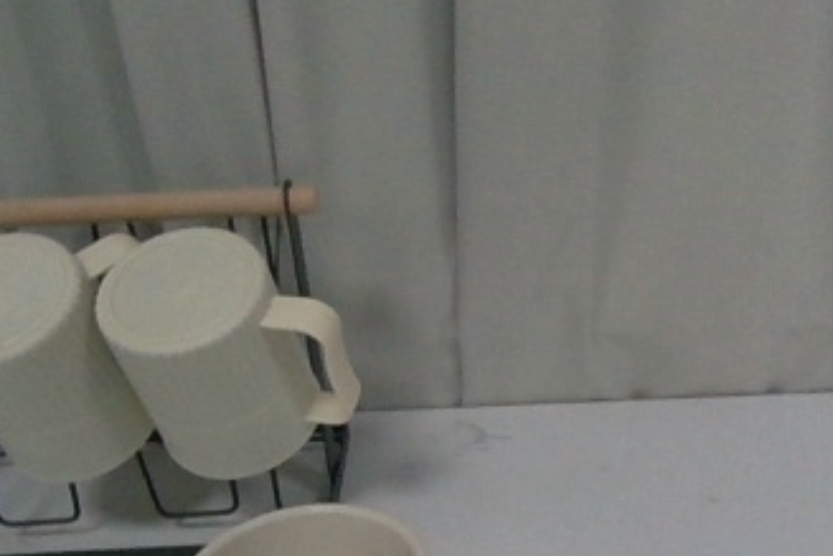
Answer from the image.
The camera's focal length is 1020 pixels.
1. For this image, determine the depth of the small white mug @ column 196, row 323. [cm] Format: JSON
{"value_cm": 42.2}
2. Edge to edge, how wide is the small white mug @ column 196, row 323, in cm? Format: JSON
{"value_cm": 8.5}
